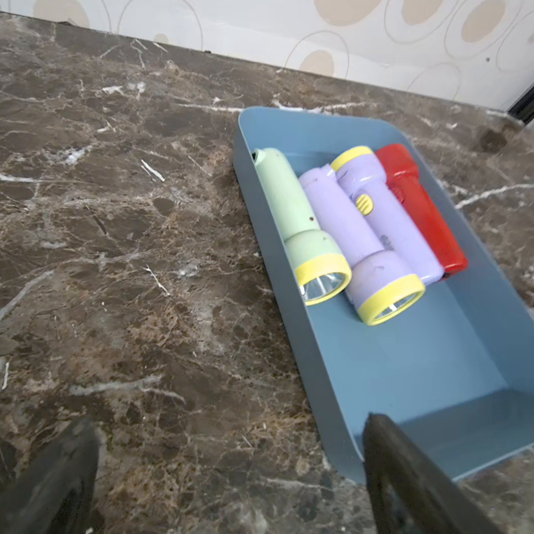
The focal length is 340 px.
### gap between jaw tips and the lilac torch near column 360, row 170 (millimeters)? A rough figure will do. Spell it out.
Two hundred forty-six millimetres

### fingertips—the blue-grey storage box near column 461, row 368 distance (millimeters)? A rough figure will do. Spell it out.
Two hundred forty millimetres

